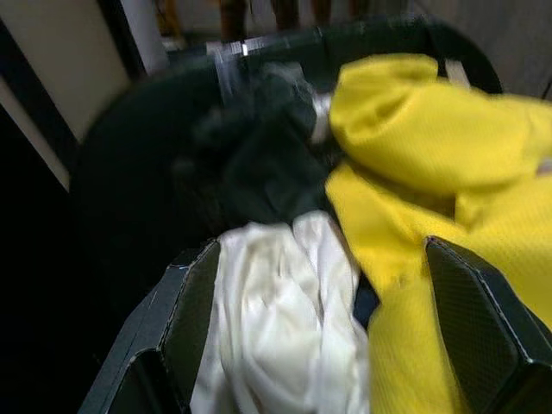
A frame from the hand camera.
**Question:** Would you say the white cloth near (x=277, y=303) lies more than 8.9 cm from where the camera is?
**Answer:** Yes

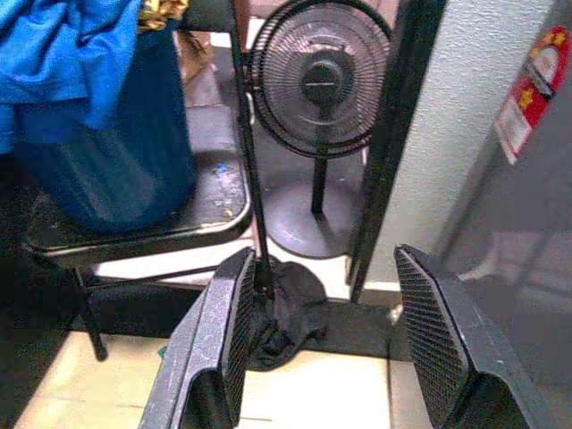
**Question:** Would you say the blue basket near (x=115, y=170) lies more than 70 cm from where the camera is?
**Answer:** No

